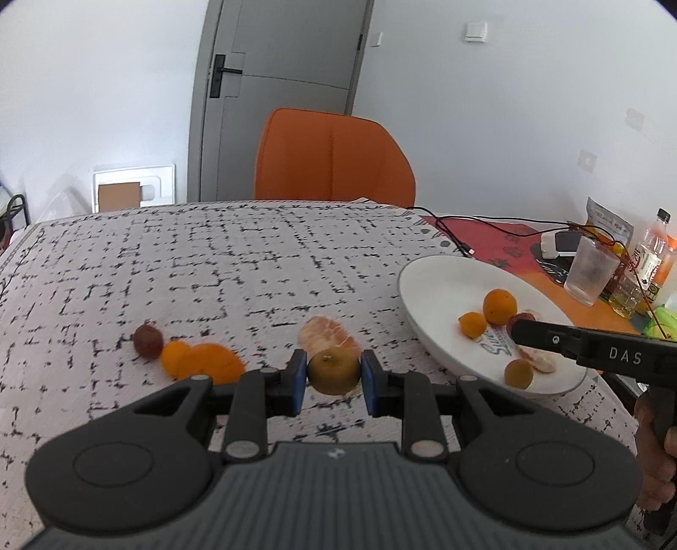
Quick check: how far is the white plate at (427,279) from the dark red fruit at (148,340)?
About 10 in.
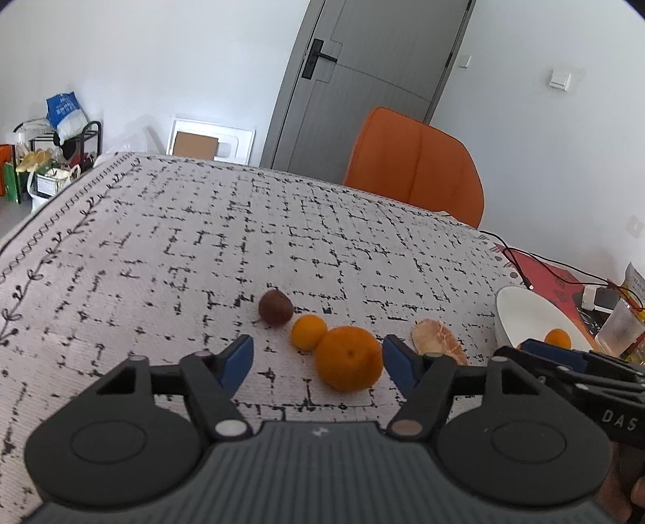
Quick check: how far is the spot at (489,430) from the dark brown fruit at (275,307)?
About 6 in.
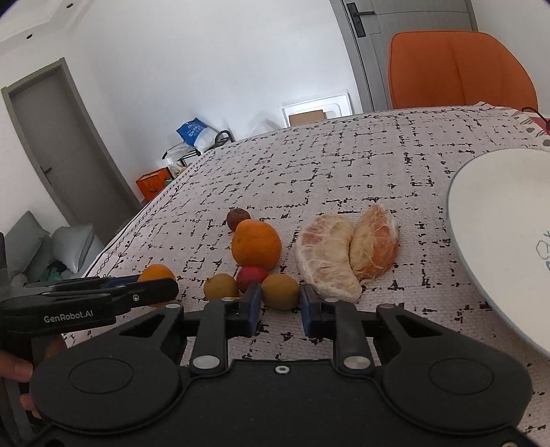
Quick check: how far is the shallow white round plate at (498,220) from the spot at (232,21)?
About 73 in.
